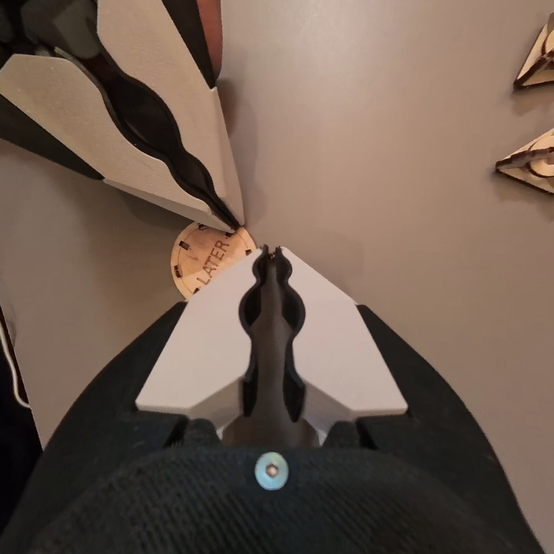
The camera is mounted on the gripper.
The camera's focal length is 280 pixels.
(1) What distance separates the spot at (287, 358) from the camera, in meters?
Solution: I'd say 0.076 meters.
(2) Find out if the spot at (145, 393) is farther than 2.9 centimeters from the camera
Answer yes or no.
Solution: Yes
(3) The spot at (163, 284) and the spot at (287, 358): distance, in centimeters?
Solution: That's roughly 11.9 centimeters.
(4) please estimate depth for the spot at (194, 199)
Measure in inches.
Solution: 5.1 inches from the camera.
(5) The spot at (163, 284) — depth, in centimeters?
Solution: Its depth is about 17.0 centimeters.
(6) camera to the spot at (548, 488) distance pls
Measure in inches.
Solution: That's 5.4 inches.
